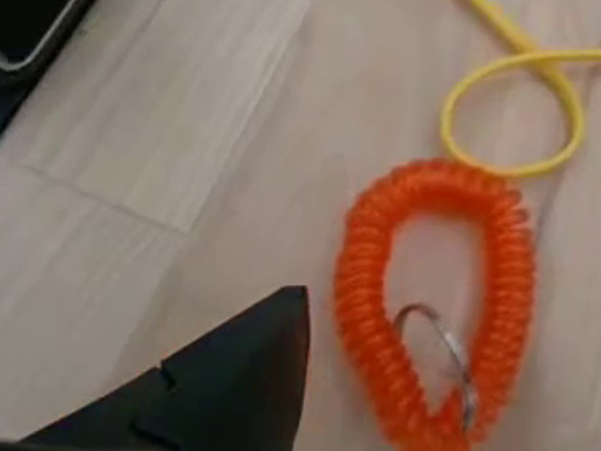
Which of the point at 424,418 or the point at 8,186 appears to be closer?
the point at 424,418

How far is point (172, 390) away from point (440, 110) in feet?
0.288

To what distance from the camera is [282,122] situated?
0.135 m

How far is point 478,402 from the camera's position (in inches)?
4.40

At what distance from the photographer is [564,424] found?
4.63 inches

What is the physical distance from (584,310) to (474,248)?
0.084 feet

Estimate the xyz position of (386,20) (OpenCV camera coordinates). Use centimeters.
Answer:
(1.9, -4.6, 14.2)

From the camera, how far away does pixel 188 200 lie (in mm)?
131

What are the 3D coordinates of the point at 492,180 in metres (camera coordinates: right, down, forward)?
(0.038, -0.009, 0.124)

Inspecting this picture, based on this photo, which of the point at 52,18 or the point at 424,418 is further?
the point at 52,18

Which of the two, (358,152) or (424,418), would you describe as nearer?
(424,418)

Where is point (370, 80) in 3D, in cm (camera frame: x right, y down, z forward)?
(1.5, -3.1, 13.7)

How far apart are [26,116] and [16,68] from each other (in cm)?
1.1

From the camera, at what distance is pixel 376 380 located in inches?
4.36

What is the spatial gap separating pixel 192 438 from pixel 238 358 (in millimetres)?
16

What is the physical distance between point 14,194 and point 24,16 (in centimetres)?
3.3

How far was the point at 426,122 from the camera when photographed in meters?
0.135

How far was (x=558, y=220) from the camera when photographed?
0.128m

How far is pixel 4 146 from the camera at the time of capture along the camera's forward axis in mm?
135

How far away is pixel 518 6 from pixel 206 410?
0.118m

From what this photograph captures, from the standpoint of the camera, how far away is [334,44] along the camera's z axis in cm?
14.0
